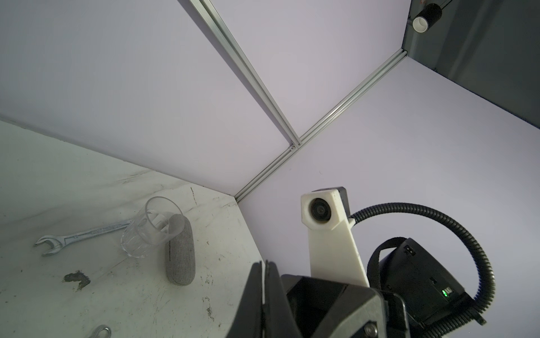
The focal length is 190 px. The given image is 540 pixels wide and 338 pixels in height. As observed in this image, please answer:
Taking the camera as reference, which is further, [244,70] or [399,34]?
[399,34]

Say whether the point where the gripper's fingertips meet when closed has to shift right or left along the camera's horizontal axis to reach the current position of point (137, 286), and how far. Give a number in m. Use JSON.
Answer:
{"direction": "left", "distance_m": 0.225}

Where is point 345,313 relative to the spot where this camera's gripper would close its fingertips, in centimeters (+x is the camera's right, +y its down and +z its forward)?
(4.7, 2.8, 1.5)

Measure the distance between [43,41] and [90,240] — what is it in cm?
31.6

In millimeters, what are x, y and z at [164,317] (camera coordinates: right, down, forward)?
(-180, 253, 341)

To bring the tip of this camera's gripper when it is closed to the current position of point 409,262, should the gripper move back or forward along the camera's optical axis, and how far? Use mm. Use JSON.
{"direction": "forward", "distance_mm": 95}

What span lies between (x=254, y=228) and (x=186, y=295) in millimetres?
483

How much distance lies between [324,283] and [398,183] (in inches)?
27.04

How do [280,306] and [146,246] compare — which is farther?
[146,246]

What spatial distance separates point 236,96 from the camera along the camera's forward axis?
0.556 meters

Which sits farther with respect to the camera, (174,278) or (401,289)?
(174,278)

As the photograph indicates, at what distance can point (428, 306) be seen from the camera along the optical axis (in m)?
0.172

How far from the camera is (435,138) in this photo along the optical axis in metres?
0.674

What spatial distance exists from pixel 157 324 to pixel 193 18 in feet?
1.759

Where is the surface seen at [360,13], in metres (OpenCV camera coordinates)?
(0.283, -0.423, 0.561)

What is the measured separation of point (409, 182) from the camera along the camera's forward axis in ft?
2.206

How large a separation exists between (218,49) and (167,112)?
195mm

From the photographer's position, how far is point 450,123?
66.6 cm

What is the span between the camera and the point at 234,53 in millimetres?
446

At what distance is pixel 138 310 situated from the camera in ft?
1.036

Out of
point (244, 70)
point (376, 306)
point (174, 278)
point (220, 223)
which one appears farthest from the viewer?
point (220, 223)

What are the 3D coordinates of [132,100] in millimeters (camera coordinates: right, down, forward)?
(-299, -139, 427)

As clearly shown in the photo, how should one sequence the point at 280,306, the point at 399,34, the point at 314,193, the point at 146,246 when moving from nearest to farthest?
the point at 280,306 < the point at 314,193 < the point at 146,246 < the point at 399,34

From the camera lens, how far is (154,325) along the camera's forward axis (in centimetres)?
31.9

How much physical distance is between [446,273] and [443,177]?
638mm

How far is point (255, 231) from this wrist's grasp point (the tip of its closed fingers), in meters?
0.800

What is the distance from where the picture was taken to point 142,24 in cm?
35.3
